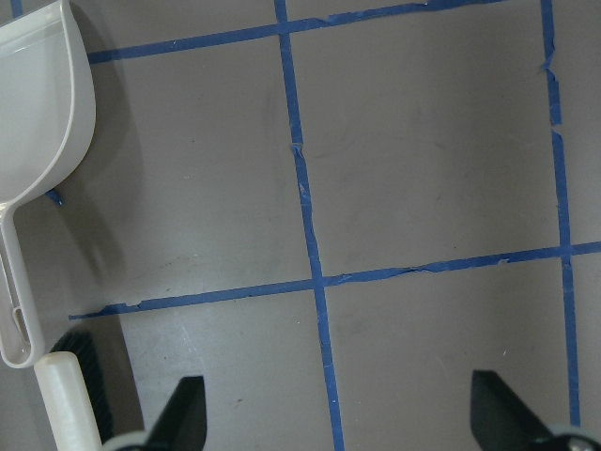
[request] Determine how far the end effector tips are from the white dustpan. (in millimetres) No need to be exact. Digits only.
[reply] 396
